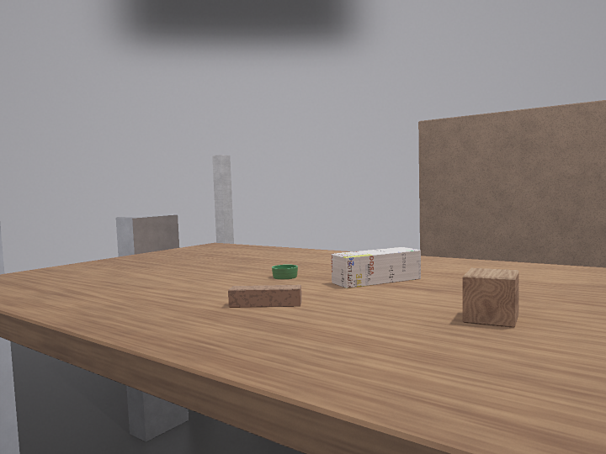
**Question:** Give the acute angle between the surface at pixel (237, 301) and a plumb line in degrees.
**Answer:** 0°

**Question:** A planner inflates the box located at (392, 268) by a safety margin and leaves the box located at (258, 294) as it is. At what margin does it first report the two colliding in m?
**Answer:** 0.08 meters

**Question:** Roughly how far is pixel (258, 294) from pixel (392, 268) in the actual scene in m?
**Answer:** 0.18 meters

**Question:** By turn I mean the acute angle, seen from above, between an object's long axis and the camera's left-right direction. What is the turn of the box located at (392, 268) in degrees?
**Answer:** 24°

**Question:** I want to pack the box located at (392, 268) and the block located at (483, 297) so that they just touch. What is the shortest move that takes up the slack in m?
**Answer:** 0.15 meters

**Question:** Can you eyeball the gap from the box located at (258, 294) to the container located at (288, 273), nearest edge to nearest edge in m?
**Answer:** 0.12 meters

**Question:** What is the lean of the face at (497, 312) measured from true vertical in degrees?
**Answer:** 0°

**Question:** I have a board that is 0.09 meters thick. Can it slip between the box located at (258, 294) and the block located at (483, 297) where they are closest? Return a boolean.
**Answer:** true

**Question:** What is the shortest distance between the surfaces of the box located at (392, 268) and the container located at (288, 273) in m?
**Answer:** 0.06 meters

